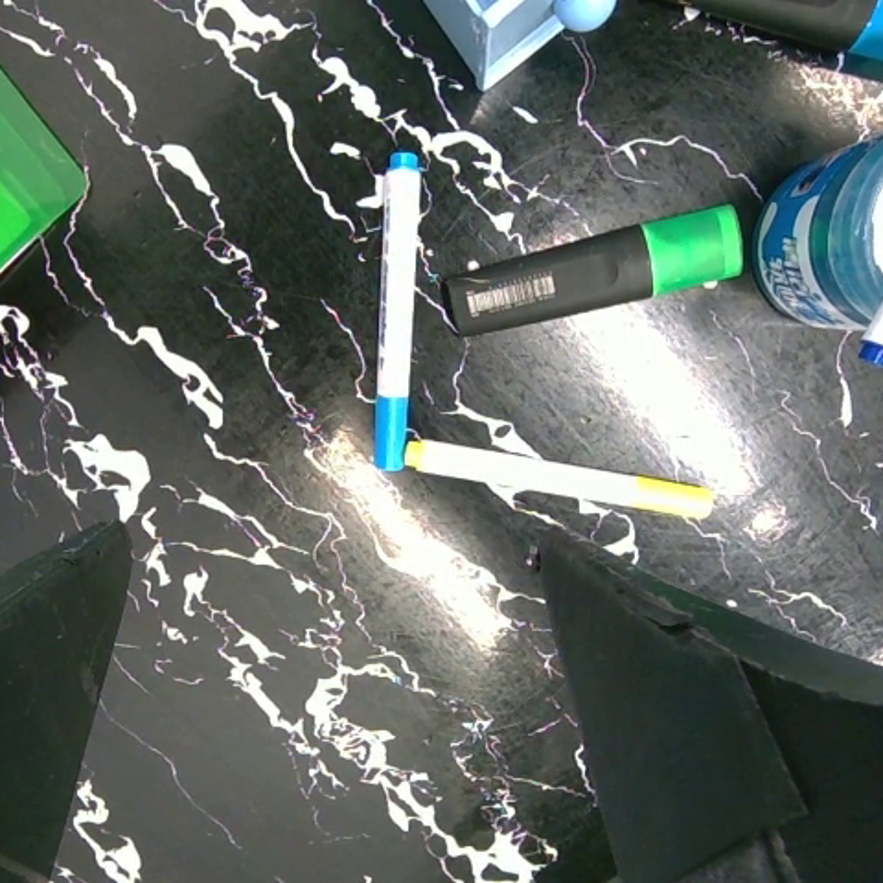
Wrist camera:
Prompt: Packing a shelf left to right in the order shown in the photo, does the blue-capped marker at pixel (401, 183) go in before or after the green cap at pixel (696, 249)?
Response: before

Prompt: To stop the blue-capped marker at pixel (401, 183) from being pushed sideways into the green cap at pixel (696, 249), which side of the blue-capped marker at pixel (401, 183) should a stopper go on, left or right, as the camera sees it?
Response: right

